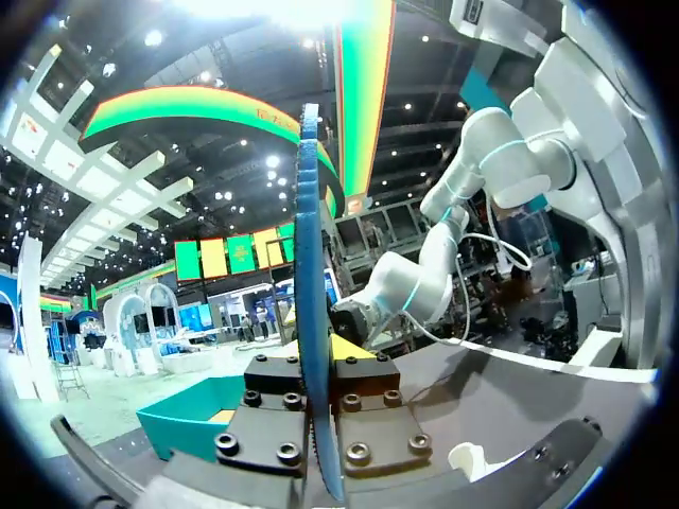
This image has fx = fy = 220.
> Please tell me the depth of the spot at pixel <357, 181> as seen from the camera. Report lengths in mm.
6207
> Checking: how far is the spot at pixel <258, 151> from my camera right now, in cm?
488.6
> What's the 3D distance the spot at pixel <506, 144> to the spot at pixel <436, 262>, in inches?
11.5
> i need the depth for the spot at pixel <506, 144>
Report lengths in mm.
257
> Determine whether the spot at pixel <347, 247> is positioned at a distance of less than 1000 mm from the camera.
no
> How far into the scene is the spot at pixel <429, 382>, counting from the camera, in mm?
518
